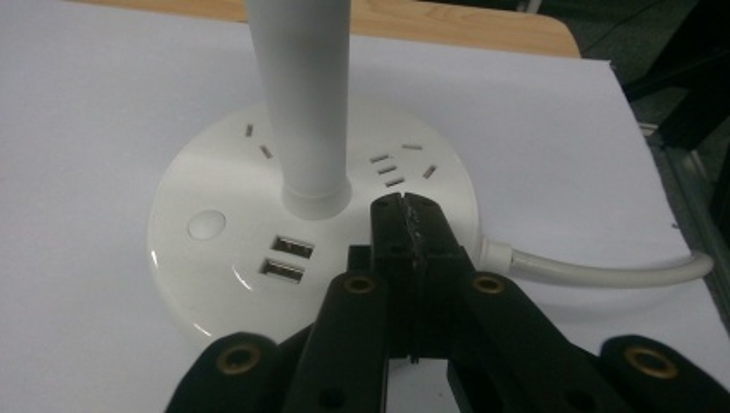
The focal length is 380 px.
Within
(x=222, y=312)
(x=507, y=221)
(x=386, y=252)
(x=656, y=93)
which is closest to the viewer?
(x=386, y=252)

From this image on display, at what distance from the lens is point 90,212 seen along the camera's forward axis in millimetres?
160

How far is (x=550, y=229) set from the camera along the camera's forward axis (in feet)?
0.543

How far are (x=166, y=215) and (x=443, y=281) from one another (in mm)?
98

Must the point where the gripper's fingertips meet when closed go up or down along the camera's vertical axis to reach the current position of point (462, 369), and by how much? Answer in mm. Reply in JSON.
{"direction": "down", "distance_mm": 25}

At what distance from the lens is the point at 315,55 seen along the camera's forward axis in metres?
0.083

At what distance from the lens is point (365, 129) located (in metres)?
0.157

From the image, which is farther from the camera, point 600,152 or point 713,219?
point 713,219

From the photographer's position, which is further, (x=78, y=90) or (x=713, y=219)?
(x=713, y=219)

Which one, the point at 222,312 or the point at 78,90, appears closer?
the point at 222,312

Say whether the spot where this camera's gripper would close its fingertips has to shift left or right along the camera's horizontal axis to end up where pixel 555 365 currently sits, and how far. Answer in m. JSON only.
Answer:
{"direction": "right", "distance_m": 0.018}

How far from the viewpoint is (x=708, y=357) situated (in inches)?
5.44

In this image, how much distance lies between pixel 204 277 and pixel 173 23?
0.212 metres

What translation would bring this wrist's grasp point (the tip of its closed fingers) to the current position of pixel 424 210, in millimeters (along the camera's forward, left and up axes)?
(-13, -7, 5)

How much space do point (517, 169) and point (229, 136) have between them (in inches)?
5.30

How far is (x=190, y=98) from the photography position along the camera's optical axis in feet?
0.673

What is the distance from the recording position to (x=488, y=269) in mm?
134

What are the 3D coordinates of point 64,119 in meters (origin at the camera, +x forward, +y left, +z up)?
(0.191, 0.154, 0.045)

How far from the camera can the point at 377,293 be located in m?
0.070

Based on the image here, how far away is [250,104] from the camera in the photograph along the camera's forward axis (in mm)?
205

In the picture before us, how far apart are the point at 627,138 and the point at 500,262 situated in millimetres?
129

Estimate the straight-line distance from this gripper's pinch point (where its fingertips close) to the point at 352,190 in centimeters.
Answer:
3.0

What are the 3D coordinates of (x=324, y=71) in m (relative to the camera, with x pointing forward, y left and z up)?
(0.087, 0.009, 0.031)

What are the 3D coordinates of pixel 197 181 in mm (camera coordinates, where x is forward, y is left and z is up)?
(135, 60, 9)

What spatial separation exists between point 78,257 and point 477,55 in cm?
24.1

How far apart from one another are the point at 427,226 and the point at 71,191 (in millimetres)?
164

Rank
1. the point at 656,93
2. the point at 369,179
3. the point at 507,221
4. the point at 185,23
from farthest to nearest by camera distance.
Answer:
the point at 656,93
the point at 185,23
the point at 507,221
the point at 369,179
